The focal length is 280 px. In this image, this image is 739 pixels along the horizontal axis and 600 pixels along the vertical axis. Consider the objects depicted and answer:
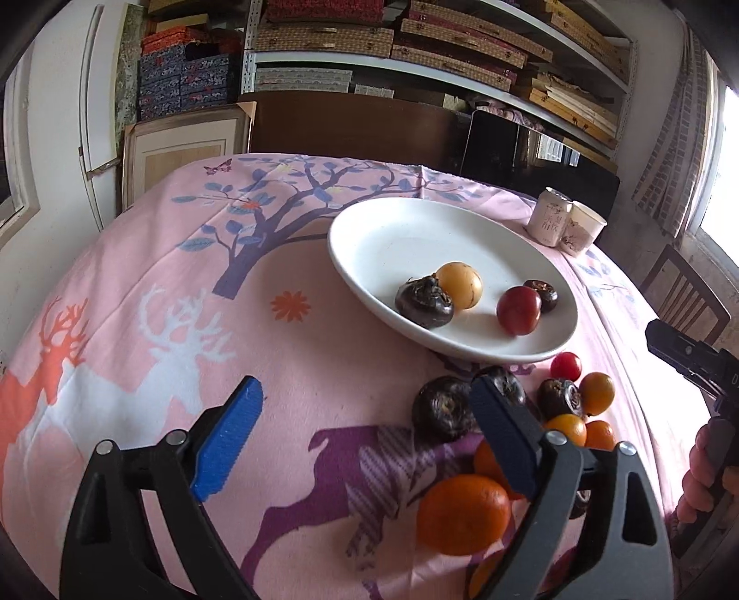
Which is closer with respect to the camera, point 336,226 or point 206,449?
point 206,449

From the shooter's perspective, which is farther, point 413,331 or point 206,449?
point 413,331

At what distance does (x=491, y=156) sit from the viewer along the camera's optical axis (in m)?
0.97

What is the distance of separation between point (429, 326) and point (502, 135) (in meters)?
1.12

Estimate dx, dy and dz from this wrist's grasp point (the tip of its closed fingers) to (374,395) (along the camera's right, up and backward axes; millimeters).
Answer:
(6, -24, -44)

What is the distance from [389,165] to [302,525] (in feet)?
1.93

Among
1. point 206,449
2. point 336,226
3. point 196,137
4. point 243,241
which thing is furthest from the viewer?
point 196,137

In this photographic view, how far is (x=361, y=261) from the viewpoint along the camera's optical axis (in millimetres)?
260

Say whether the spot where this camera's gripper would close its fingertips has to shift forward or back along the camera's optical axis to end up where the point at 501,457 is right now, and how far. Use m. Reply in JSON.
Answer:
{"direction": "back", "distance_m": 0.056}

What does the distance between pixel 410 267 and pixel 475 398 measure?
191mm

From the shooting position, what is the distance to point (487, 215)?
17.46 inches

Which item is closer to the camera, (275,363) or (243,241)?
(275,363)

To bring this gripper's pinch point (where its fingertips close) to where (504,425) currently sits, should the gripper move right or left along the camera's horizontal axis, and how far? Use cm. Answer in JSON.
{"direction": "right", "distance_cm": 4.5}

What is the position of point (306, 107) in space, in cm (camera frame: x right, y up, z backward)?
(-23.0, 77.4, -90.8)

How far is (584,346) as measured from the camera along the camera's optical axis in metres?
0.24

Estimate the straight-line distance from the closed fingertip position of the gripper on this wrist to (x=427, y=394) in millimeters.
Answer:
50

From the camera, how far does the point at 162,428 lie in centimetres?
12.6

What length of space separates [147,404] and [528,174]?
1.38 meters

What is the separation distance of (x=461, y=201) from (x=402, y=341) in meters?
0.35

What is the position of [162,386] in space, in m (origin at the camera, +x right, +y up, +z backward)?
(-0.133, -0.054, -0.146)

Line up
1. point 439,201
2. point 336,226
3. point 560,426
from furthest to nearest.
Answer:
point 439,201, point 336,226, point 560,426

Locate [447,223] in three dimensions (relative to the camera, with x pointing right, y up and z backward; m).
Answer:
(0.106, 0.105, -0.349)

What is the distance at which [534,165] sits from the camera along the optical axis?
0.98 m

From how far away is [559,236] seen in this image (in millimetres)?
392

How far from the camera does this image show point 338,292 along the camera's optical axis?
0.781ft

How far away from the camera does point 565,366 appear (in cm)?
18.7

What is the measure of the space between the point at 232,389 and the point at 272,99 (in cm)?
115.7
